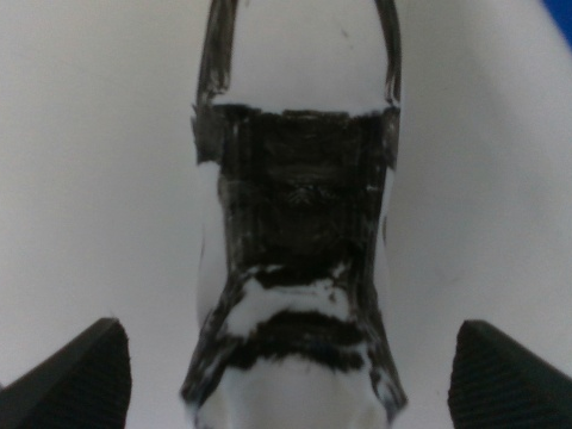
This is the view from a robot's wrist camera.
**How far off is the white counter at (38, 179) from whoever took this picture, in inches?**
6.0 in

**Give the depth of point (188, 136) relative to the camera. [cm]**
15.2 cm

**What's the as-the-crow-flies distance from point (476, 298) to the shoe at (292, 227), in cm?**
8.4 cm

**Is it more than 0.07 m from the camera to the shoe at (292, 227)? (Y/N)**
Y

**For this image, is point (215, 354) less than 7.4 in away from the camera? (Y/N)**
Y

